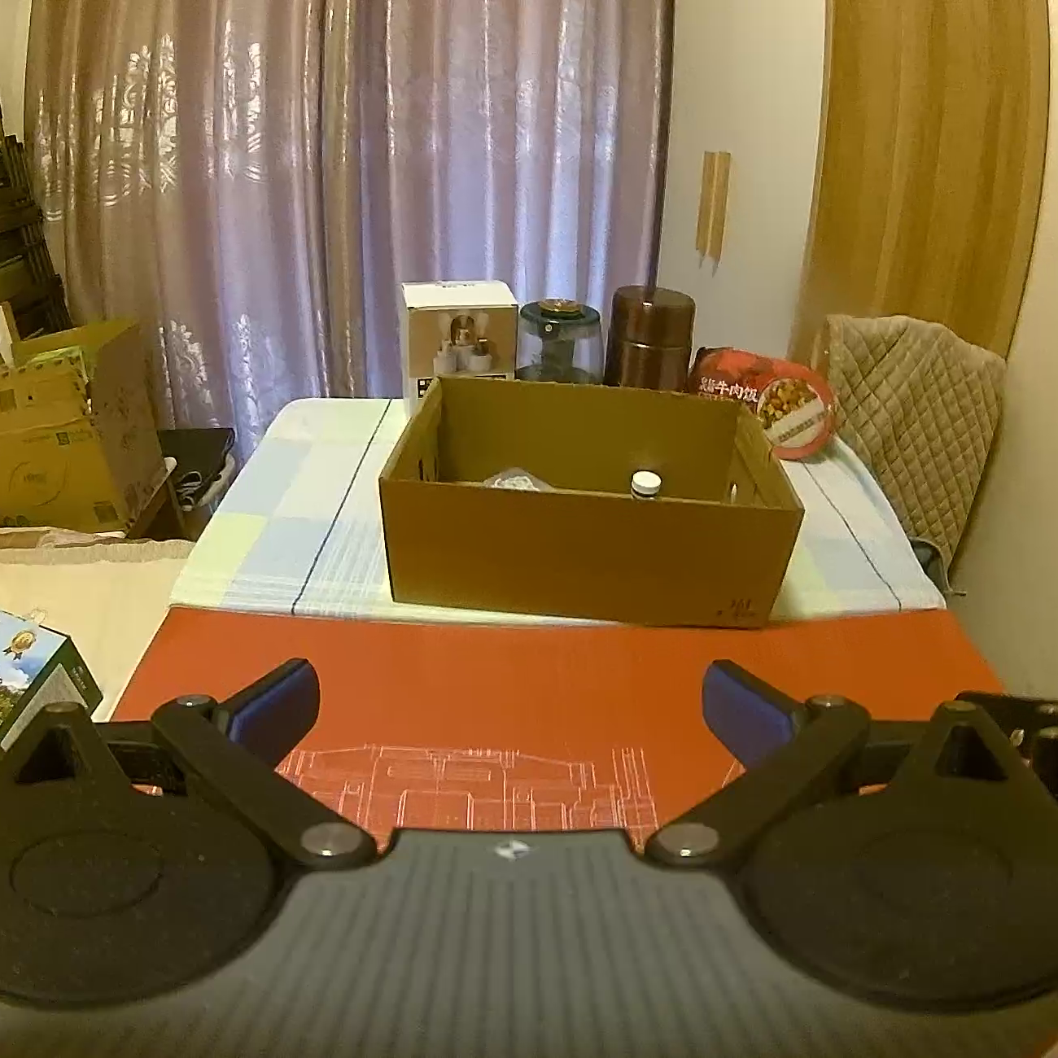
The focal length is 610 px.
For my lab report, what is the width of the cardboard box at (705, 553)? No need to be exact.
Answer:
roughly 33 centimeters
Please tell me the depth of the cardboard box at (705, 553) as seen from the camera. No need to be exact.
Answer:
46 centimeters.
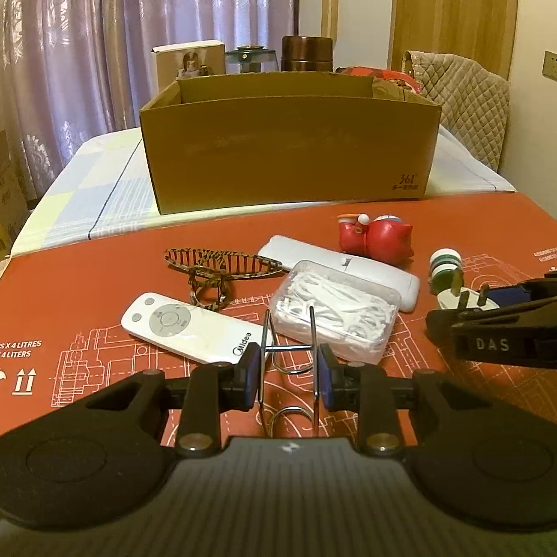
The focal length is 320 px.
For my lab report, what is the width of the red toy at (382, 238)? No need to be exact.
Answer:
roughly 4 centimeters
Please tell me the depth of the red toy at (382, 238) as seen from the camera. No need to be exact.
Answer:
26 centimeters.
